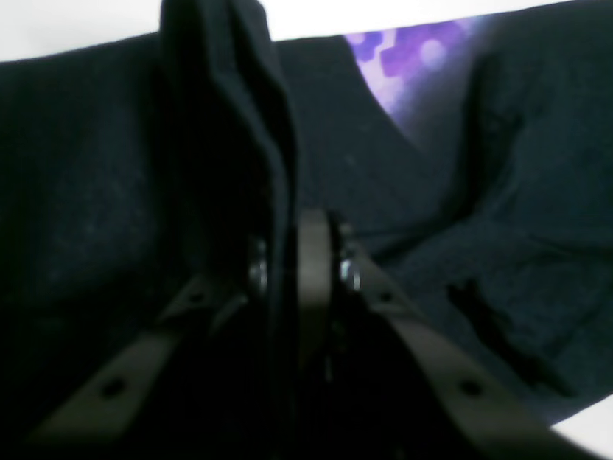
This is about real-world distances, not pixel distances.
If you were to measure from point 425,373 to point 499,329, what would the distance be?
0.124 metres

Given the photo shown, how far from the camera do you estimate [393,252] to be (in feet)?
0.539

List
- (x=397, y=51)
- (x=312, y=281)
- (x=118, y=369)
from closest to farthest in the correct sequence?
(x=118, y=369)
(x=312, y=281)
(x=397, y=51)

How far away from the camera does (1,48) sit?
14.2 cm

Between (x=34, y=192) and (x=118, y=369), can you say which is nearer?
(x=118, y=369)

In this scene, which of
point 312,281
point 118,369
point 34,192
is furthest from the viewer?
point 34,192

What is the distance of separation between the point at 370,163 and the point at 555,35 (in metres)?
0.125

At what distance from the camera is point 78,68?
0.468ft

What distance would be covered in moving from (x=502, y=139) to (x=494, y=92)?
0.024m

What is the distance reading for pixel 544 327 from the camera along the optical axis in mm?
177

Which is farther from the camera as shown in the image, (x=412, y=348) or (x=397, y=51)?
(x=397, y=51)

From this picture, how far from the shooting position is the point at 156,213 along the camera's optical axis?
13.0cm

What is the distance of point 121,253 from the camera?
0.127 m

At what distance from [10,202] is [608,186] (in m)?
0.258

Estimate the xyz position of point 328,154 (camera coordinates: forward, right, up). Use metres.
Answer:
(0.170, 0.009, 0.032)

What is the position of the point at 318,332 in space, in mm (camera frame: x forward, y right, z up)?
(96, 3, -25)

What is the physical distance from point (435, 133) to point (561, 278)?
0.088 meters

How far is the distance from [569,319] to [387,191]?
0.334ft

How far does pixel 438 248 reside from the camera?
0.163m

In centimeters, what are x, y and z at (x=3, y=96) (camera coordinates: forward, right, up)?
(13.7, -10.6, 4.7)

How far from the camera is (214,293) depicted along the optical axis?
0.087 meters

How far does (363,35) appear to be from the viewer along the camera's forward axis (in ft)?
0.591

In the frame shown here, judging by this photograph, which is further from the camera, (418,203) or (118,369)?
(418,203)
